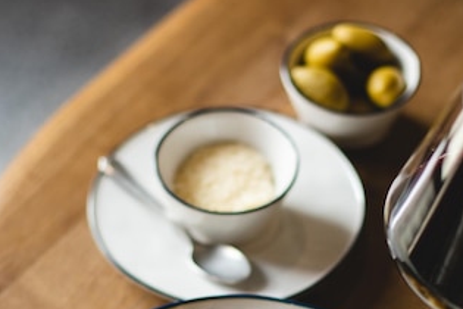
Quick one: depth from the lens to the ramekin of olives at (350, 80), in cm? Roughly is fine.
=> approximately 97 cm
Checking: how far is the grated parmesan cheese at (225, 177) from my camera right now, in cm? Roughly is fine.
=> approximately 92 cm
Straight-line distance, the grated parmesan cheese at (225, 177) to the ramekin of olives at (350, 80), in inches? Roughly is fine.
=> approximately 5 in
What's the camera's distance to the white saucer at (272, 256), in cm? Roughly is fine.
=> approximately 90 cm
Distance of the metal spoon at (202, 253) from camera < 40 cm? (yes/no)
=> no
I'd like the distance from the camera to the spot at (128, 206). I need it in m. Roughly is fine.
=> approximately 0.93 m
